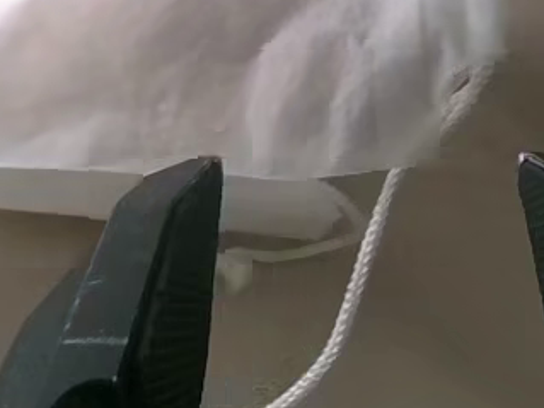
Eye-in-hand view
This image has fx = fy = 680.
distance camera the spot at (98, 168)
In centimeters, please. 12.9 cm
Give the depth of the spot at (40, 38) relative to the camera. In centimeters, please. 13.5 cm
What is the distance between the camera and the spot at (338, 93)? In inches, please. 5.0 in
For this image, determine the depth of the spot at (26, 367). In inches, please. 2.5 in
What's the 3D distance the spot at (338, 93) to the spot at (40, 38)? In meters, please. 0.061 m
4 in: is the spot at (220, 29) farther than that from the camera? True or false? True
